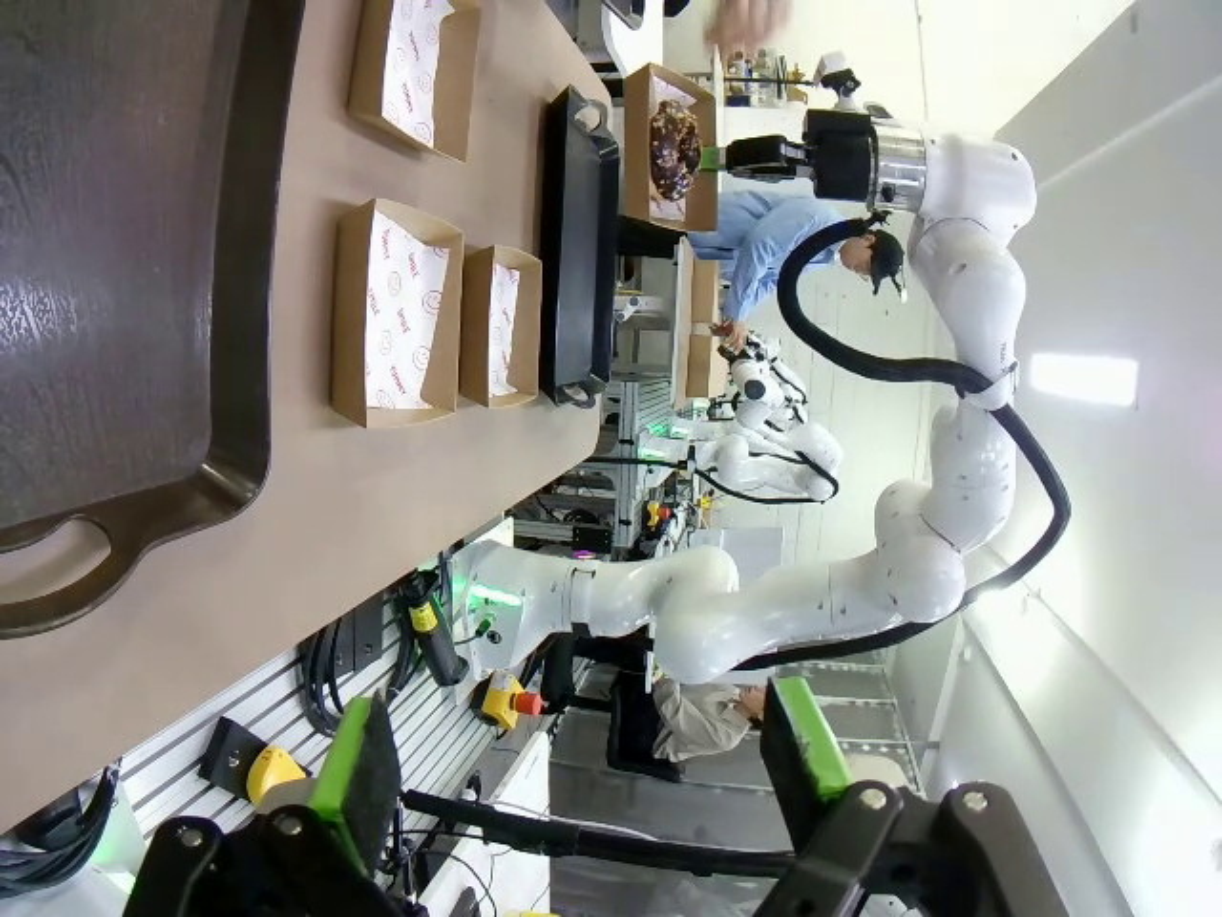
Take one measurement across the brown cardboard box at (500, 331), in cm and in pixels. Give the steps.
Physical size ≈ 15.6 cm
Edge pixels: (498, 407), (503, 247)
Size in pixels = √((503 − 498)² + (407 − 247)²) = 160 px
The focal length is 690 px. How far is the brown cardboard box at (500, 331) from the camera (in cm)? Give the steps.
Distance from the camera = focal length × physical size ÷ size in pixels = 690 × 15.6 ÷ 160 = 67.3 cm
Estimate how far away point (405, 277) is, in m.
0.487
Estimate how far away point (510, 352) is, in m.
0.706
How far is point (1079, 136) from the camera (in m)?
2.511
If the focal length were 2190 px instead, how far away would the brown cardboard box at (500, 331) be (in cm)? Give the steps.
Distance from the camera = focal length × physical size ÷ size in pixels = 2190 × 15.6 ÷ 160 = 213.5 cm
